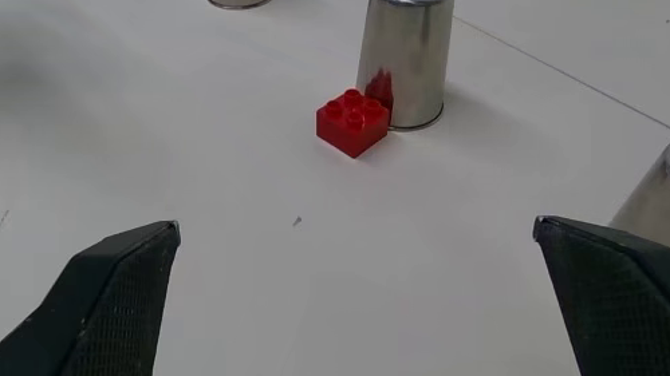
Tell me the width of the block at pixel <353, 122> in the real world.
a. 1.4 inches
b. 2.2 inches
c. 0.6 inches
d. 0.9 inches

a.

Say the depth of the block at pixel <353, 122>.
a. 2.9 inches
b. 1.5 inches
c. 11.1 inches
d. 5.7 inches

c.

